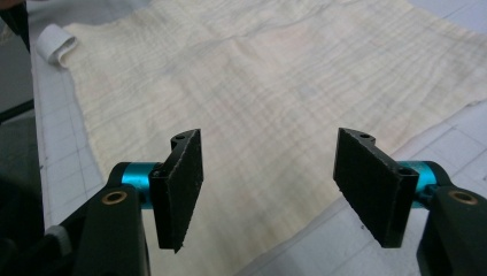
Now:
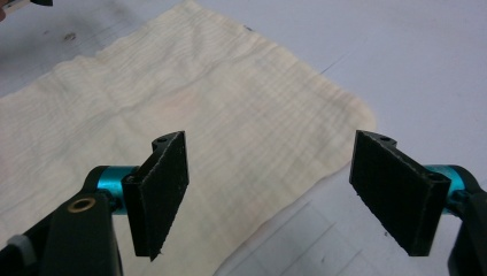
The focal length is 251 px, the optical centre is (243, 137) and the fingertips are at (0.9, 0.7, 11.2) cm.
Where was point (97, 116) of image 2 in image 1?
[200, 44]
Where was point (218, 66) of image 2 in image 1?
[329, 7]
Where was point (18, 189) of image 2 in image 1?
[126, 100]
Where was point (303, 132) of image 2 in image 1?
[436, 66]
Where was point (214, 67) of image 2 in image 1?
[323, 8]
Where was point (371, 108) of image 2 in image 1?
out of view
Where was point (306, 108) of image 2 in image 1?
[432, 46]
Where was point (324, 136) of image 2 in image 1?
[462, 68]
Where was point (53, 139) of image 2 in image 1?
[155, 61]
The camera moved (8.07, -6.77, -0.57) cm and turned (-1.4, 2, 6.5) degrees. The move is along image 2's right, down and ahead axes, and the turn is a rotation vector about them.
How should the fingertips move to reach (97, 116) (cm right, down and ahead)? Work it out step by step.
Same point in image 1: (200, 44)
Lens distortion: small
Without the rotation = (200, 44) rotated by (1.4, -2, -6.5) degrees = (180, 42)
Shift in x = 180 - 97 = 83 px
Pixels from centre = 180 - 243 = -63 px
Depth = (focal length * move right - pixels from centre * move ahead) / shift = (251 * 8.07 - (-63) * (-0.57)) / 83 = (2025.57 - 35.91) / 83 = 1989.66 / 83 = 24.0 cm
Right of the camera = (x - centre x) * depth / focal length = (97 - 243) * 24.0 / 251 = -14.0 cm
Down from the camera = (y - centre y) * depth / focal length = (116 - 137) * 24.0 / 251 = -2.0 cm
Offset = (right, down, depth) - fingertips = (-14.0, -2.0, 24.0) - (0.9, 0.7, 11.2) = (-14.9, -2.7, 12.8) cm
If I closed now, would that point be between the fingertips? no
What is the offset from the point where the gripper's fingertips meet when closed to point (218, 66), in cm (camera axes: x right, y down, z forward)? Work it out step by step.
Same point in image 1: (329, 7)
Lens distortion: small
Without the rotation = (329, 7) rotated by (1.4, -2, -6.5) degrees = (305, -8)
Shift in x = 305 - 218 = 87 px
Pixels from centre = 305 - 243 = 62 px
Depth = (focal length * move right - pixels from centre * move ahead) / shift = (251 * 8.07 - 62 * (-0.57)) / 87 = (2025.57 - (-35.34)) / 87 = 2060.91 / 87 = 23.7 cm
Right of the camera = (x - centre x) * depth / focal length = (218 - 243) * 23.7 / 251 = -2.4 cm
Down from the camera = (y - centre y) * depth / focal length = (66 - 137) * 23.7 / 251 = -6.7 cm
Offset = (right, down, depth) - fingertips = (-2.4, -6.7, 23.7) - (0.9, 0.7, 11.2) = (-3.3, -7.4, 12.5) cm
If I closed now, would that point be between the fingertips? no
